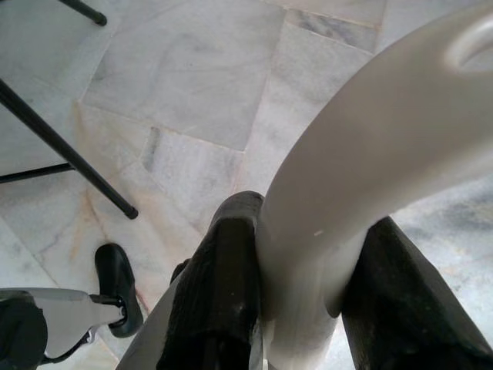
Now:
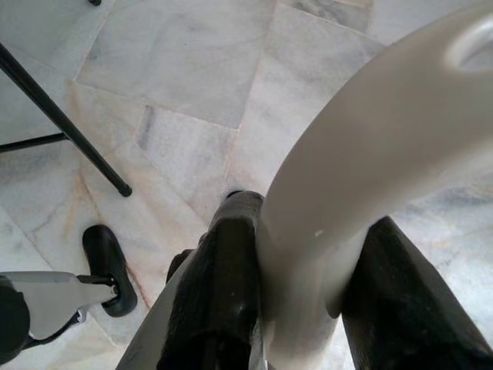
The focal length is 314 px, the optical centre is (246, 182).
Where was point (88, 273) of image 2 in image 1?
[97, 293]
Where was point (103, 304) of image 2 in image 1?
[110, 325]
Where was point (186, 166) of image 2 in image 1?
[192, 189]
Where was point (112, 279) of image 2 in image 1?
[119, 301]
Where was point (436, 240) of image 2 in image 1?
[445, 265]
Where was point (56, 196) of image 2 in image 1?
[63, 217]
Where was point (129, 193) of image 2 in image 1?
[135, 215]
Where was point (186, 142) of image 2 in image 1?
[192, 164]
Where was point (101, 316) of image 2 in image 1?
[108, 337]
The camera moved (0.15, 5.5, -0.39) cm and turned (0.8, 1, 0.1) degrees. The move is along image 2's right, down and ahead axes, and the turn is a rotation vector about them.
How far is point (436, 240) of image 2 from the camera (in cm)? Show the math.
In image 1: (445, 265)
Lens distortion: small
Corrected for the turn = (445, 265) rotated by (-0.8, -1, -0.1) degrees = (438, 268)
Disparity in y = 268 − 240 = 28 px
Pixels from centre = 268 − 182 = 86 px
Depth = (focal length × move down − pixels from centre × move ahead) / disparity = (314 × 5.5 − 86 × (-0.39)) / 28 = (1727 − (-33.54)) / 28 = 1760.54 / 28 = 62.9 cm
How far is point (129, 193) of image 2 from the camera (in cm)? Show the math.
In image 1: (135, 215)
Lens distortion: small
Corrected for the turn = (135, 215) rotated by (-0.8, -1, -0.1) degrees = (129, 220)
Disparity in y = 220 − 193 = 27 px
Pixels from centre = 220 − 182 = 38 px
Depth = (focal length × move down − pixels from centre × move ahead) / disparity = (314 × 5.5 − 38 × (-0.39)) / 27 = (1727 − (-14.82)) / 27 = 1741.82 / 27 = 64.5 cm
